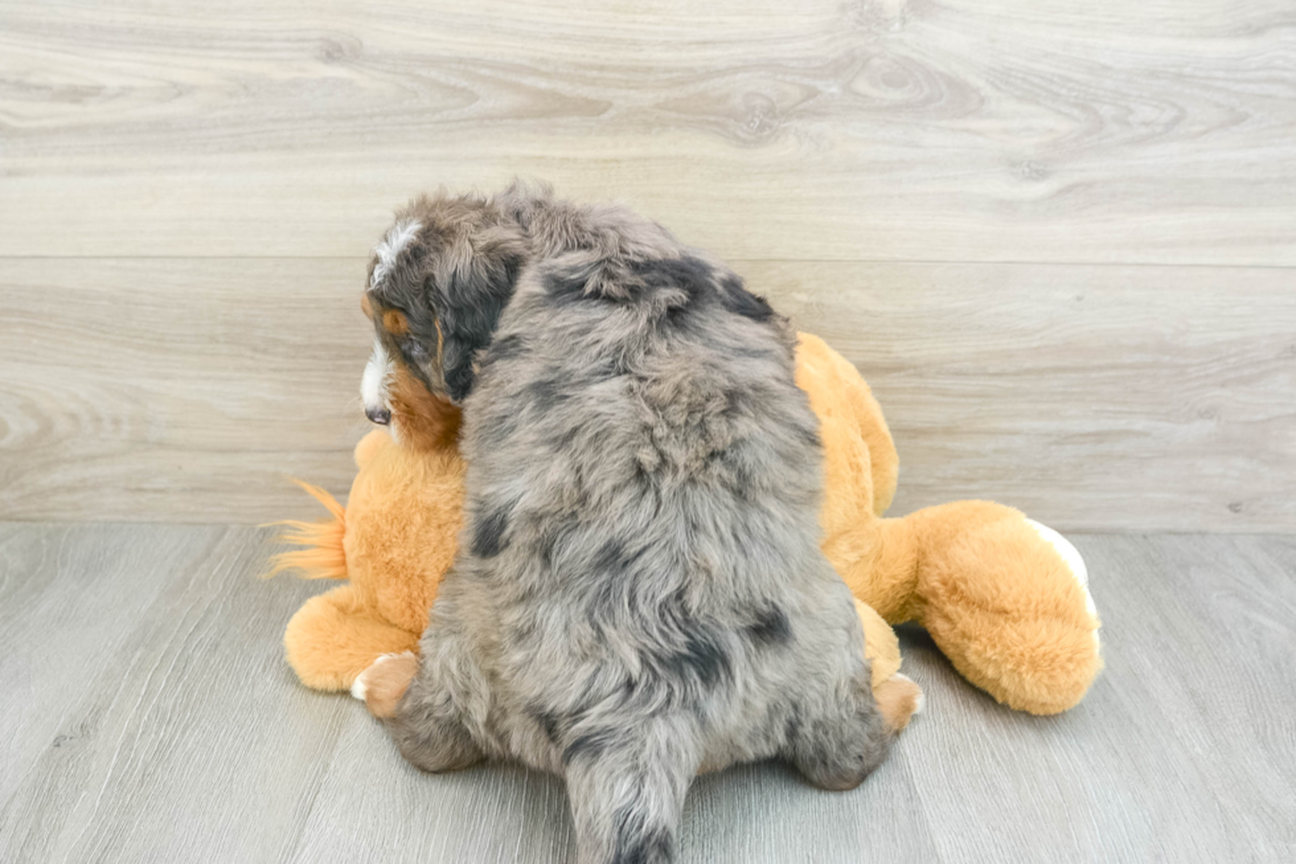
### I'd like to know the width of the puppy at x=614, y=515.
1) 15.7 inches 2) 8.4 inches 3) 4.5 inches
2

### How far from the camera would you say the puppy at x=614, y=515 is?
1) 8.5 inches 2) 18.5 inches
2

### So how long's the orange plush toy?
1) 16.0 inches 2) 28.0 inches
1

